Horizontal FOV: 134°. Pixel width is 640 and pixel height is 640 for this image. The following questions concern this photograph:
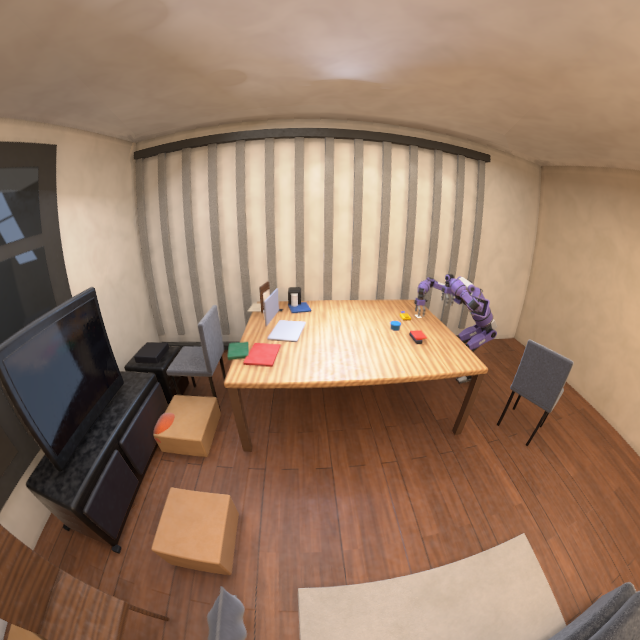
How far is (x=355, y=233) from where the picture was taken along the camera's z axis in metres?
2.977

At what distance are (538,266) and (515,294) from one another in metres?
0.593

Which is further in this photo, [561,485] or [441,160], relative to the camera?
[441,160]

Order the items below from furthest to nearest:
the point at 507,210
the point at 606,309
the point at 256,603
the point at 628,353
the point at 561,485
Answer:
1. the point at 507,210
2. the point at 606,309
3. the point at 628,353
4. the point at 561,485
5. the point at 256,603

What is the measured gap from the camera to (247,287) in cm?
315.5

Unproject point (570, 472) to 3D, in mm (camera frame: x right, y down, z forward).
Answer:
(2236, 1361, 1427)

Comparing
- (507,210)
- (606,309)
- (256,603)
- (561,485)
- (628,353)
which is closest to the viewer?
(256,603)

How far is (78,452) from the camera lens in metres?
1.136

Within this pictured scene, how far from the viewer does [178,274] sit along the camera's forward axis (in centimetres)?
309.7

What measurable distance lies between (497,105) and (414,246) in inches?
77.22

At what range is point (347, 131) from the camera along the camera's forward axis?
2.458m

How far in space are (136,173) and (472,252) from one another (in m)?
4.365

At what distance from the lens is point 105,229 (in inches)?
84.14

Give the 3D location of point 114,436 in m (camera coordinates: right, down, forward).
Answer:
(-1.386, 0.786, 1.362)

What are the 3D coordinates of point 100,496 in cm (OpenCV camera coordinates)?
(-131.7, 105.9, 101.6)

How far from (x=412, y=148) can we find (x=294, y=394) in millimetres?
3035

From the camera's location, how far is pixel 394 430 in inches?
88.48

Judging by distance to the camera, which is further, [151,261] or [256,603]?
[151,261]

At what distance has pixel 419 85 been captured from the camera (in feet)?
4.691

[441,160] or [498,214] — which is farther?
[498,214]

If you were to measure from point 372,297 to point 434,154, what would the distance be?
196.9cm

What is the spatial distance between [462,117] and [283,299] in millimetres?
2895

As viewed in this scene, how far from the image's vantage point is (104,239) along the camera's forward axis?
214.4cm
